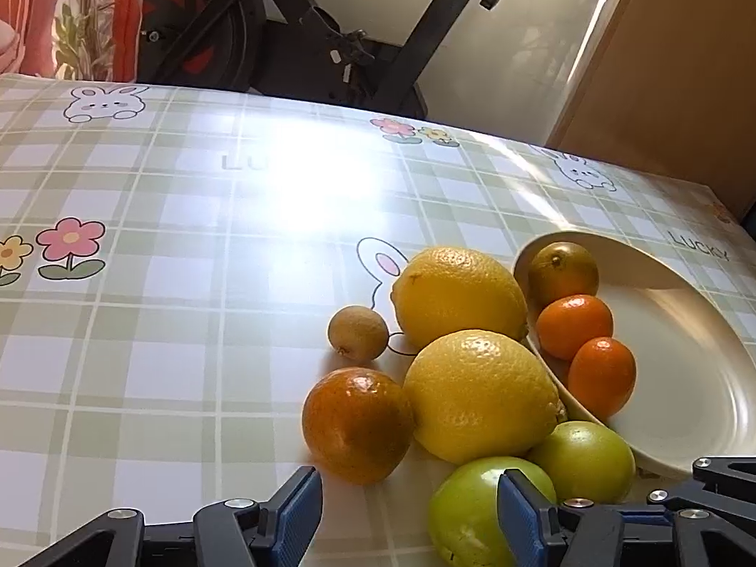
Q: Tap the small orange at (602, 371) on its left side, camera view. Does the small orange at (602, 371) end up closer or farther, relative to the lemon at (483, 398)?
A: farther
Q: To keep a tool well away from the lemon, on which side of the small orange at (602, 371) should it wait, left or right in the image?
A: right
